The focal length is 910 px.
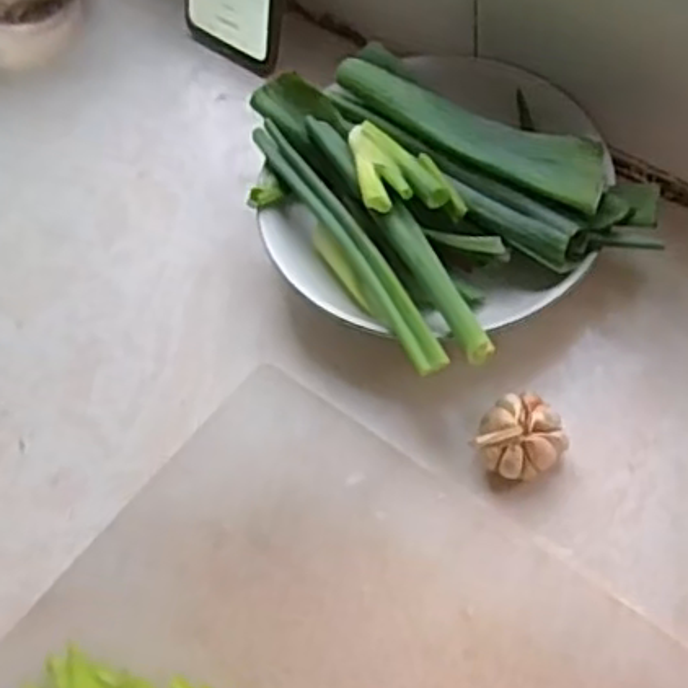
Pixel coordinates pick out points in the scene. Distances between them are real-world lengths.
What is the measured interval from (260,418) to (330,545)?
8.4 centimetres

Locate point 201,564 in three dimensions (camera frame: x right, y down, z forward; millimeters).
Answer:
(-69, 110, 459)

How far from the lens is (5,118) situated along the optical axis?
0.65 metres

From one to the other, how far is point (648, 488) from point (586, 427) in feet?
0.15

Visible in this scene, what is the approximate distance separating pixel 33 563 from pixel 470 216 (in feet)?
0.97

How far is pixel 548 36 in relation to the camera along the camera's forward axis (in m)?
0.56

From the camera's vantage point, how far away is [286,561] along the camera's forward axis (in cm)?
45.5

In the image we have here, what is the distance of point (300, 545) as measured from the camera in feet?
1.50

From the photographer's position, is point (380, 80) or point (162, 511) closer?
point (162, 511)

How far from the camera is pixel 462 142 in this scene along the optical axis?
1.668ft

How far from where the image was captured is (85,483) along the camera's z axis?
0.50 metres

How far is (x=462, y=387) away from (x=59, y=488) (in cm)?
22.2

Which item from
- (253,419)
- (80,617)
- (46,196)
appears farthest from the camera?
(46,196)

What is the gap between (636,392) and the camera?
19.06 inches

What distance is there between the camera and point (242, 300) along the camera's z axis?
0.55m

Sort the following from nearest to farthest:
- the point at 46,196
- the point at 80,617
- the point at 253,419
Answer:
1. the point at 80,617
2. the point at 253,419
3. the point at 46,196

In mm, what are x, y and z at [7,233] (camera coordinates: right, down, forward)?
(-206, -67, 600)

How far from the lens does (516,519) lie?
45.1 centimetres

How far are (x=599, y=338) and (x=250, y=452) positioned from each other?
0.668 feet

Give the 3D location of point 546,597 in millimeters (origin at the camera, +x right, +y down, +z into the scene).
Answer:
(98, 122, 425)

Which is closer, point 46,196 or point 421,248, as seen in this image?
point 421,248

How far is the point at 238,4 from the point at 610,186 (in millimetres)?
278

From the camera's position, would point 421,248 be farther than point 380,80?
No
